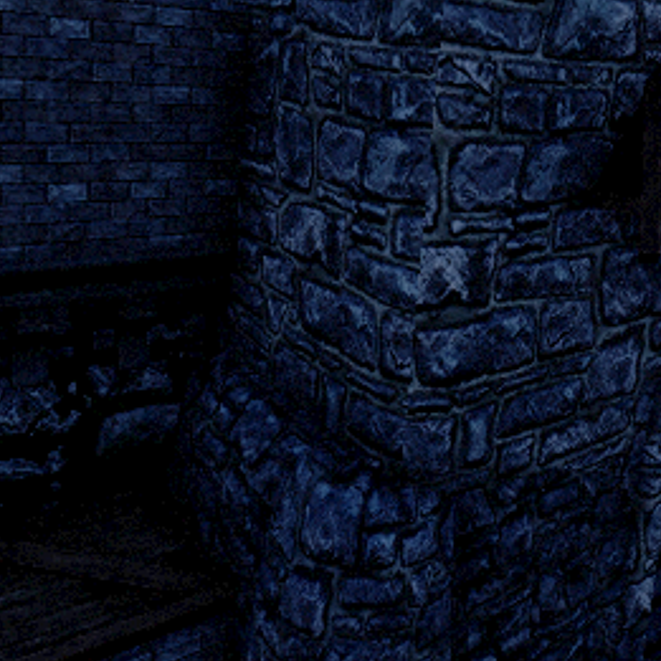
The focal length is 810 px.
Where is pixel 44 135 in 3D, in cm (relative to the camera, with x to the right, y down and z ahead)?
(-254, -180, 741)

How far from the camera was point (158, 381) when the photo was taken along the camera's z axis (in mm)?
9436

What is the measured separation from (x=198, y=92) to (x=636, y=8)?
4.27 metres

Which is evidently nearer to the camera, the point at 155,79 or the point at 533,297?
the point at 533,297

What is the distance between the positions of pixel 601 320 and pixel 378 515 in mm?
2780

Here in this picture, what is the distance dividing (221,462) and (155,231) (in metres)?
2.34

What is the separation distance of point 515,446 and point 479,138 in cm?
290

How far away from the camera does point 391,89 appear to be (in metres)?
6.10

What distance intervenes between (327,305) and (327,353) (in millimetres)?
434

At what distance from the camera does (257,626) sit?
715cm

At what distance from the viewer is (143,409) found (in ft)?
31.0

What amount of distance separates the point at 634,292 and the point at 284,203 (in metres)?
3.51

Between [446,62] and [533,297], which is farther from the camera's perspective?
[533,297]

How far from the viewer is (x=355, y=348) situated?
23.1 feet

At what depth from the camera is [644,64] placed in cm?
678

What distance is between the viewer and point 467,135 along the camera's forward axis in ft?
19.6

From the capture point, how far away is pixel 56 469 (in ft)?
30.1

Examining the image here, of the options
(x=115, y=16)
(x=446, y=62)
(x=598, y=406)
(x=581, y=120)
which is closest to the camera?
(x=446, y=62)

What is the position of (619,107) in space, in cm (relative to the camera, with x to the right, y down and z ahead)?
(259, -199, 678)

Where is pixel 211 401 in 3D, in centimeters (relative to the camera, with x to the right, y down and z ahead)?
(-118, 65, 886)

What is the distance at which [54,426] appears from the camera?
8996 millimetres

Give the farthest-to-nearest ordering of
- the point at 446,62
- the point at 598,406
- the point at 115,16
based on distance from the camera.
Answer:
the point at 598,406
the point at 115,16
the point at 446,62

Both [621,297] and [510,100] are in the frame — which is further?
[621,297]
